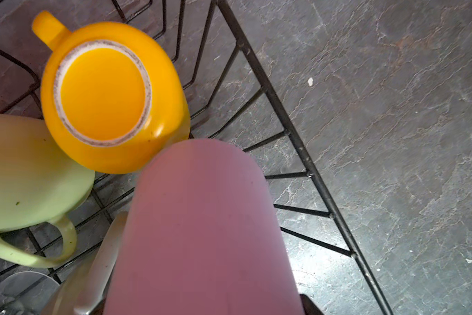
(1) When the wrist drifts right in the image from above the upside-down yellow mug at (106, 92), is it going toward or away from the pale green mug at (17, 173)?
Solution: Away from
(2) To give the upside-down yellow mug at (106, 92) more sideways clearance from the pale green mug at (17, 173), which way should the upside-down yellow mug at (106, 92) be slid in the image, left or right?
Solution: Right
